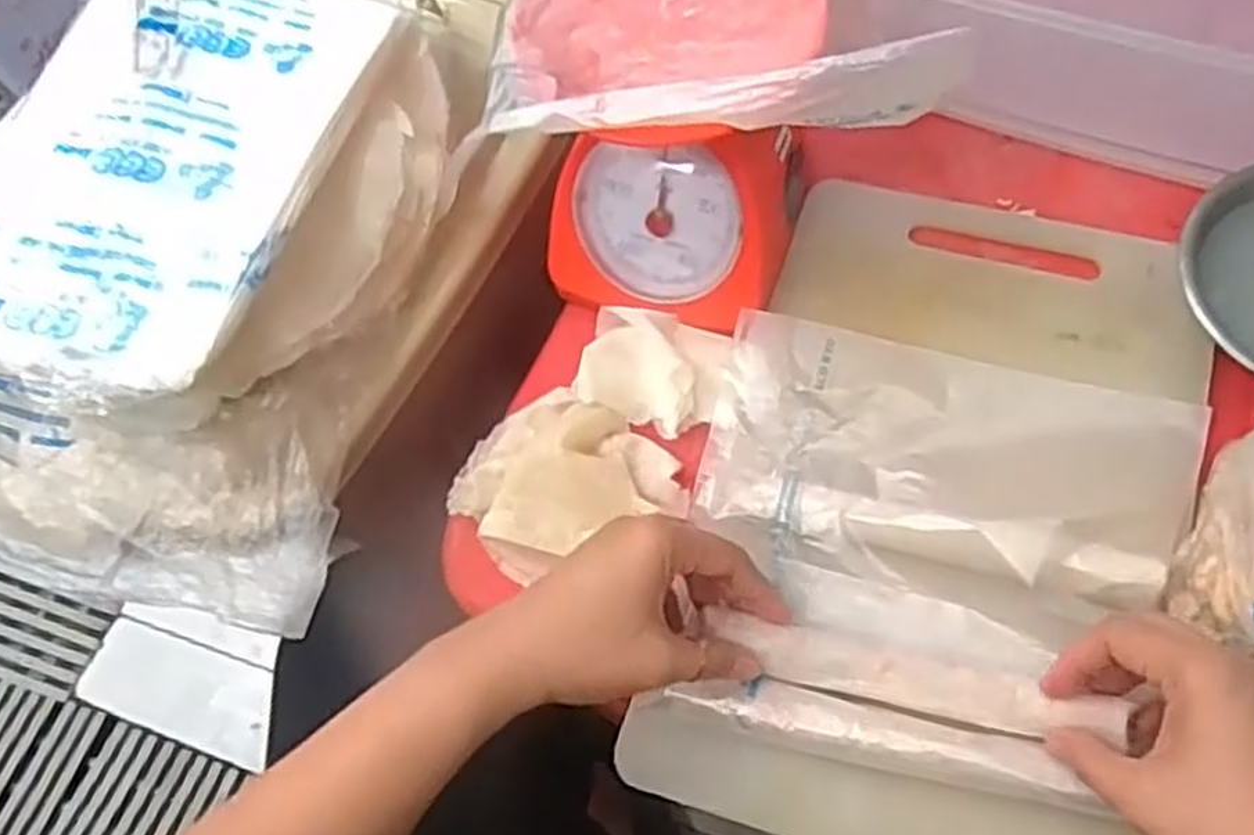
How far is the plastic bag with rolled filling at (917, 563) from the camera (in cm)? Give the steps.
Opposite edges: (693, 498), (1160, 595)
Real size ≈ 24.6 cm
Size in pixels = √((1160 - 693)² + (595 - 498)²) = 477 px
Focal length ≈ 990 px
Distance from the camera = focal length × real size / size in pixels = 990 × 24.6 / 477 = 51.1 cm
